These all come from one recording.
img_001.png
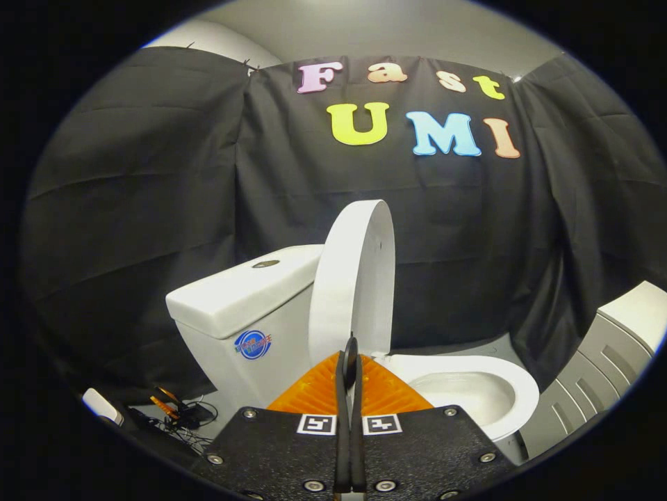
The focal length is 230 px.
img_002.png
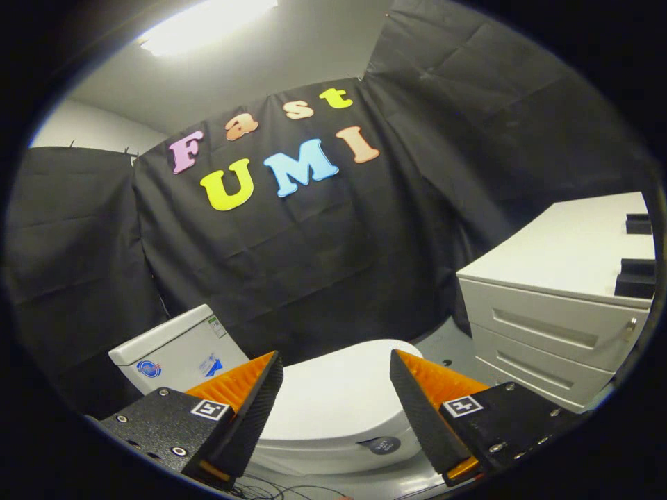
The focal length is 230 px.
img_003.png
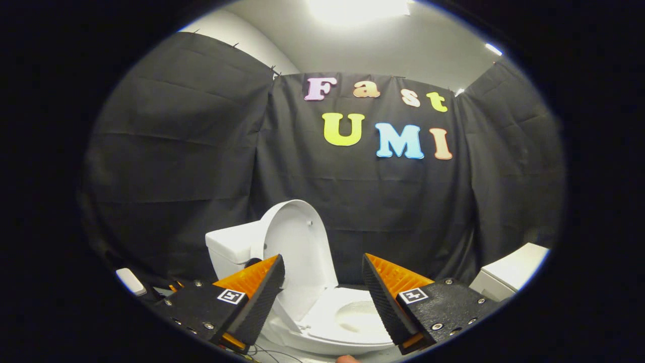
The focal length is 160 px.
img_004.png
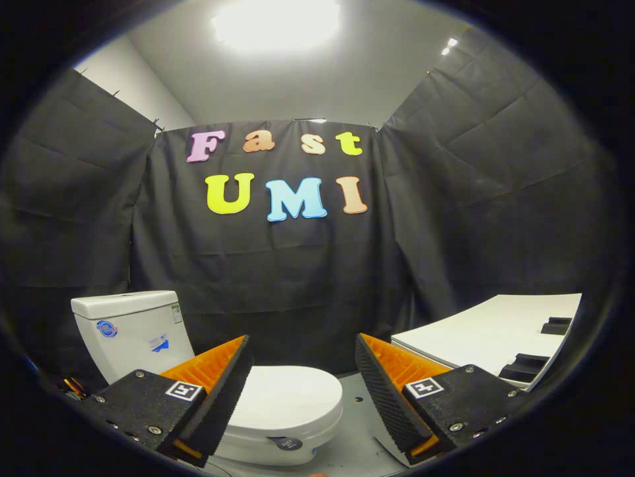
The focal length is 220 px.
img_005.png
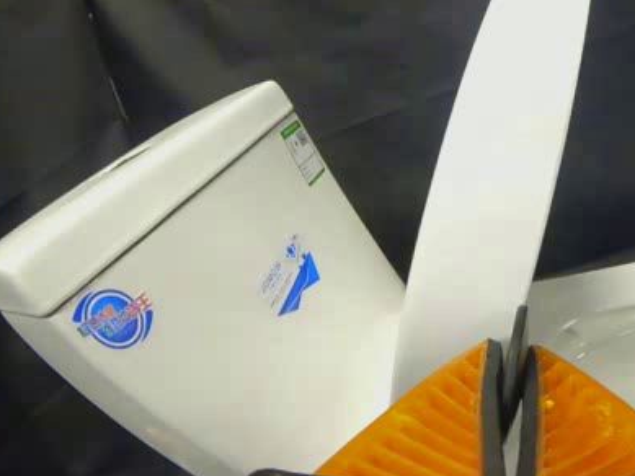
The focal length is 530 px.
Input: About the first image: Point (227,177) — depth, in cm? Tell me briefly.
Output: About 100.8 cm from the camera.
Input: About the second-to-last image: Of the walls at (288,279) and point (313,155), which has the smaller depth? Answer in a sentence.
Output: The nearer one is the walls at (288,279).
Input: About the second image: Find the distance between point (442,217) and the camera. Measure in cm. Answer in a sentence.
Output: That's 115.6 cm.
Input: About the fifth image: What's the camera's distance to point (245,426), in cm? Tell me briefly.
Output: Looks like 38.2 cm.
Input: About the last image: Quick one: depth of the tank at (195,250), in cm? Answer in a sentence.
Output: Its depth is about 39.0 cm.
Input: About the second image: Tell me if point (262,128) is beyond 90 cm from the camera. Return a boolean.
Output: True
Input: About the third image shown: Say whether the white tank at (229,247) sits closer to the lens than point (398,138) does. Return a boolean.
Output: True
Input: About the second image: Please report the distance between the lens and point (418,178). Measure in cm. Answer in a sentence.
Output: I'd estimate 120.1 cm.
